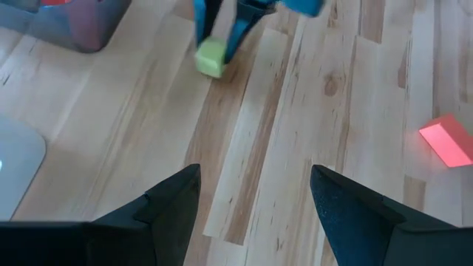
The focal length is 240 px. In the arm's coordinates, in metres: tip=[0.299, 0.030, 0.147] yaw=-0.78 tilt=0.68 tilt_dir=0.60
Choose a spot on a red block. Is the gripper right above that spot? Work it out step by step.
Red block: at (444, 132)
Where the gripper would land: (226, 197)
Offset right in the image ≈ 0.269 m
Offset up in the image ≈ 0.078 m
Image right, in the arm's axes = (cos(yaw), sin(yaw)) = (cos(-0.78), sin(-0.78)) = (0.711, -0.703)
Image up, in the arm's axes = (-sin(yaw), cos(yaw)) = (0.703, 0.711)
Move = offset right · image right + offset up · image up = 0.269 · (0.711, -0.703) + 0.078 · (0.703, 0.711) = (0.246, -0.134) m
New position = tip + move = (0.299, 0.030) + (0.246, -0.134) = (0.545, -0.104) m
Distance to move = √(0.246² + (-0.134)²) = 0.280 m
Lined up (within 0.02 m)? 0.280 ≥ 0.02, so no
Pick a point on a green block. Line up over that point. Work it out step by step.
Green block: at (211, 51)
Where the gripper would land: (226, 197)
Offset right in the image ≈ -0.024 m
Offset up in the image ≈ 0.158 m
Image right, in the arm's axes = (cos(yaw), sin(yaw)) = (cos(-0.78), sin(-0.78)) = (0.711, -0.703)
Image up, in the arm's axes = (-sin(yaw), cos(yaw)) = (0.703, 0.711)
Move = offset right · image right + offset up · image up = -0.024 · (0.711, -0.703) + 0.158 · (0.703, 0.711) = (0.094, 0.129) m
New position = tip + move = (0.299, 0.030) + (0.094, 0.129) = (0.393, 0.159) m
Distance to move = √(0.094² + 0.129²) = 0.160 m
Lined up before the move (within 0.02 m)? 0.160 ≥ 0.02, so no
